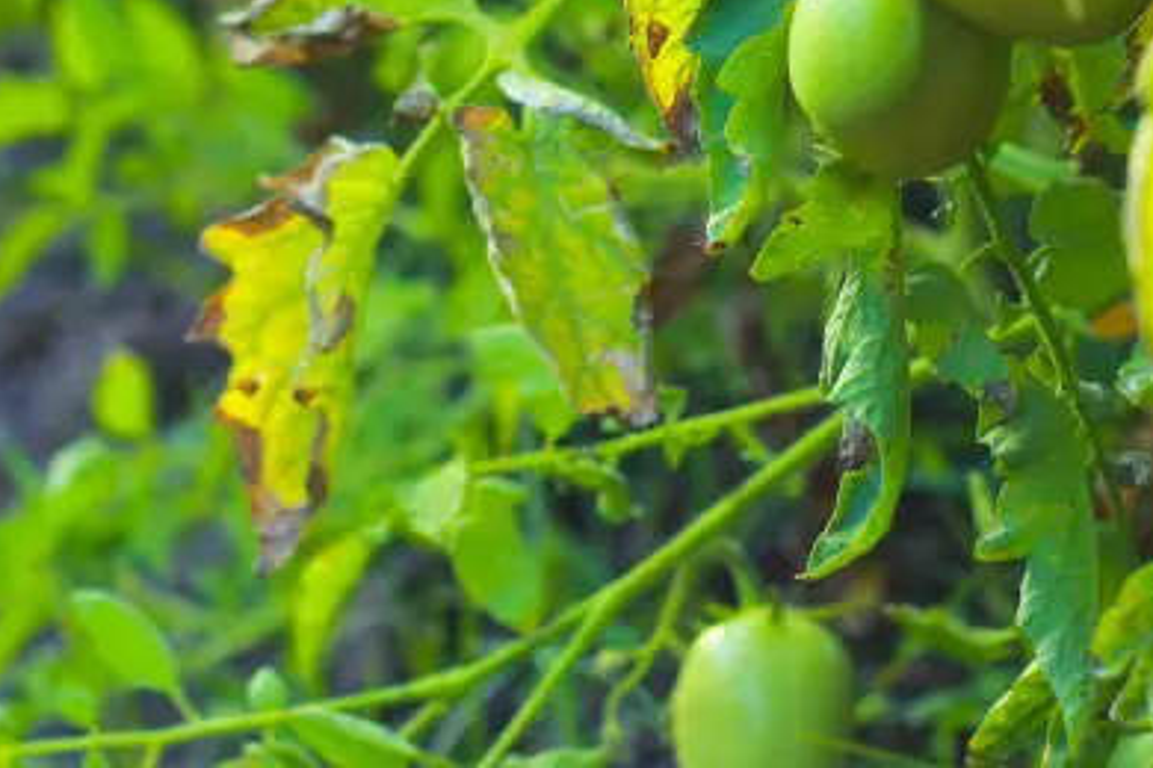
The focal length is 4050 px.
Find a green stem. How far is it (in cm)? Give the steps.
Location: (1039, 314)
Edge pixels: (971, 160), (1119, 512)
Size in the image = sqrt((1119 - 971)^2 + (512 - 160)^2) = 382 px
True size ≈ 8.8 cm
Depth = focal length * true size / size in the image = 4050 * 8.8 / 382 = 93.3 cm
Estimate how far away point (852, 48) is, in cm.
84.3
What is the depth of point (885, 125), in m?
0.85
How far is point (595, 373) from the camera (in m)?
0.93
